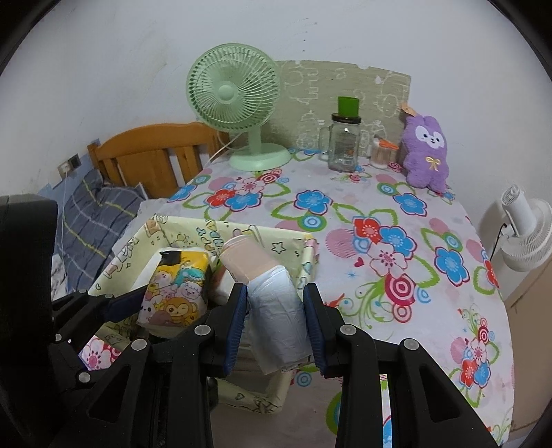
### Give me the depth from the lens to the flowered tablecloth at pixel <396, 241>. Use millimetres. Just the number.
310

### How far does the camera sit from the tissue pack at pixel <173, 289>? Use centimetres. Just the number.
14.5

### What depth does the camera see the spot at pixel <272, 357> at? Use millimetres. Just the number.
101

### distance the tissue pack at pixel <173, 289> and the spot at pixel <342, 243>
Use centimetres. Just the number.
25.0

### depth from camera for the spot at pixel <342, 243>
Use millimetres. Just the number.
316

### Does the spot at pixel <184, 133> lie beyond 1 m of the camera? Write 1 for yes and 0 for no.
0

